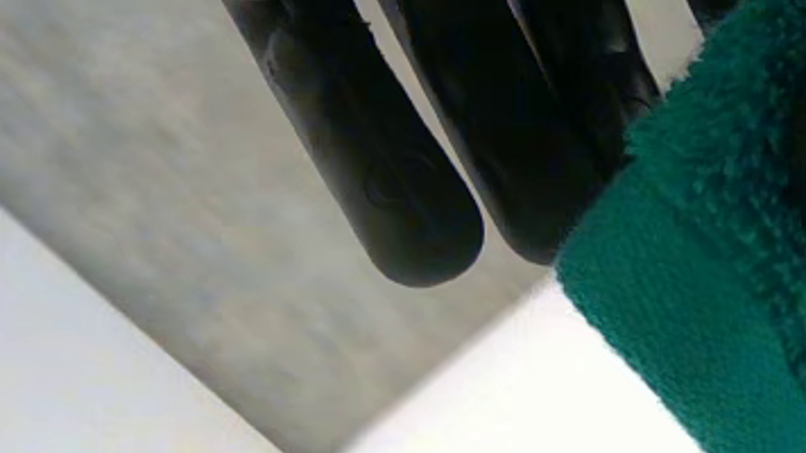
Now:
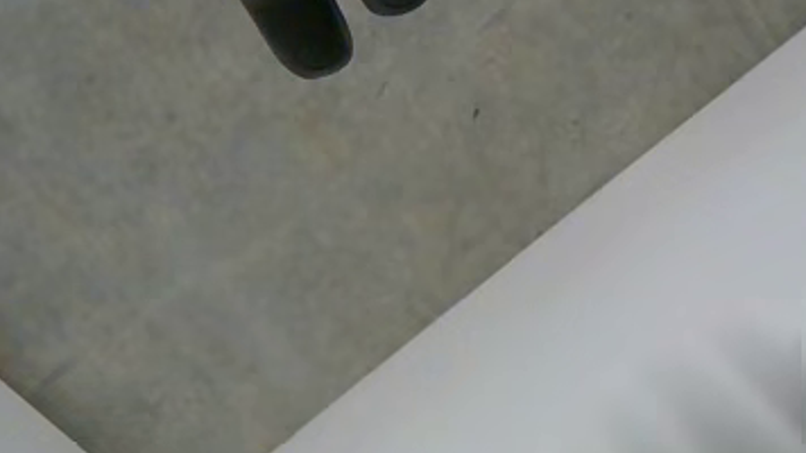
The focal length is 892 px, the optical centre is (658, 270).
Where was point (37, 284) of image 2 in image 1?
[195, 273]
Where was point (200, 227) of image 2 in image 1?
[329, 222]
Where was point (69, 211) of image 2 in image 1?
[221, 211]
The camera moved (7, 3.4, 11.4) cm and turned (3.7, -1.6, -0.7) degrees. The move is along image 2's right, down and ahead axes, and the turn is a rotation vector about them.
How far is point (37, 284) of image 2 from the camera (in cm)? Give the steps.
Match in image 1: (195, 273)
Lens distortion: too large to triangulate
Depth by eye ≈ 58.5 cm
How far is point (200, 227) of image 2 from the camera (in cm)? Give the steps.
Match in image 1: (329, 222)
Lens distortion: small
Corrected for the turn = (329, 222) rotated by (-3.7, 1.6, 0.7) degrees = (358, 276)
Shift in x = 358 - 200 = 158 px
Pixels from centre = 358 - 658 = -300 px
Depth = (focal length · move right - pixels from centre · move ahead) / shift = (892 · 7 - (-300) · 11.4) / 158 = (6244 - (-3420)) / 158 = 9664 / 158 = 61.2 cm
